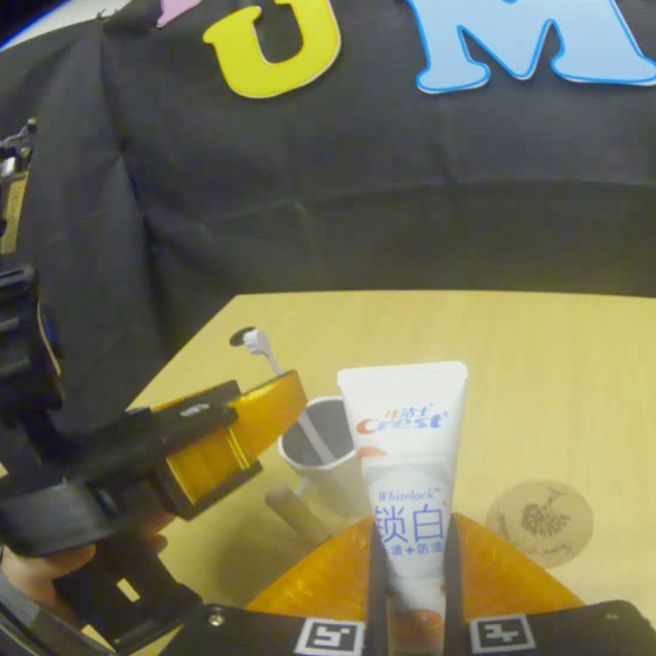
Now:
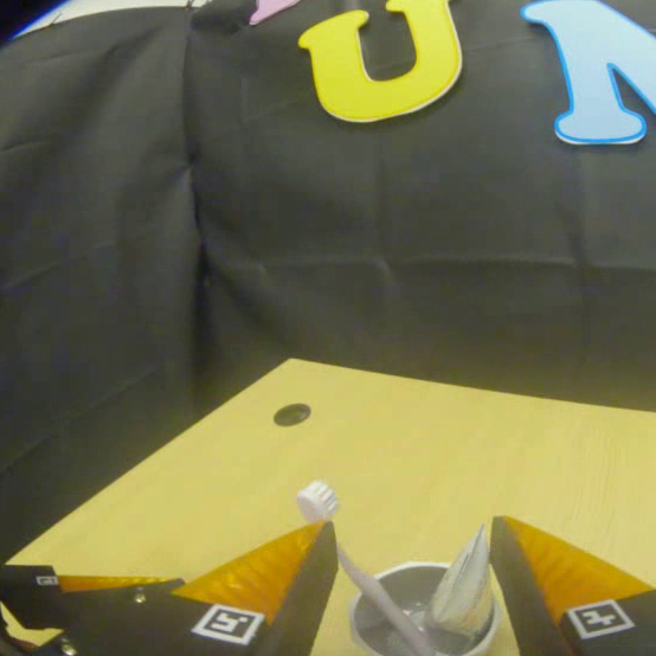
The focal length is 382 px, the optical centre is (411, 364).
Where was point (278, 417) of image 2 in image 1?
[233, 340]
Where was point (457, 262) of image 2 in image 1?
[355, 196]
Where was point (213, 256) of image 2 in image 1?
[157, 225]
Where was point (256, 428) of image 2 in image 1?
[216, 352]
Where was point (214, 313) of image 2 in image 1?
[166, 273]
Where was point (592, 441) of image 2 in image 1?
[474, 318]
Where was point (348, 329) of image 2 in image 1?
[280, 264]
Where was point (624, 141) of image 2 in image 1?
[472, 86]
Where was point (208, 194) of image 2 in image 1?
[144, 174]
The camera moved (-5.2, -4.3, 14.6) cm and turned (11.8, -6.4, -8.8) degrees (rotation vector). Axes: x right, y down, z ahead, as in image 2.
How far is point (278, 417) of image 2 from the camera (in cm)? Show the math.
In image 1: (233, 340)
Lens distortion: too large to triangulate
Depth by eye ≈ 51.9 cm
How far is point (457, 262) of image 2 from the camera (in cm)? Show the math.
In image 1: (355, 196)
Lens distortion: too large to triangulate
Depth by eye ≈ 54.3 cm
